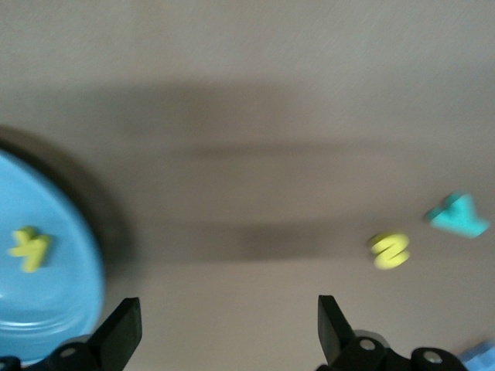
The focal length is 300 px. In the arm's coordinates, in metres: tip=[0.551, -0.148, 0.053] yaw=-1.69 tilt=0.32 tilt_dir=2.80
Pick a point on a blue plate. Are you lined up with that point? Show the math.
Blue plate: at (50, 304)
Spot straight below the gripper: (241, 241)
Error right in the image: about -0.159 m
Error up in the image: about -0.058 m
Image right, in the arm's axes = (cos(yaw), sin(yaw)) = (cos(-1.69), sin(-1.69)) = (-0.119, -0.993)
Image up, in the arm's axes = (-sin(yaw), cos(yaw)) = (0.993, -0.119)
Move = error right * image right + error up * image up = -0.159 * (-0.119, -0.993) + (-0.058) * (0.993, -0.119) = (-0.039, 0.165) m
Target = tip + move = (0.551, -0.148) + (-0.039, 0.165) = (0.512, 0.017) m
Length of the move = sqrt((-0.039)^2 + 0.165^2) = 0.170 m
Lined up (within 0.02 m)? 0.170 >= 0.02, so no
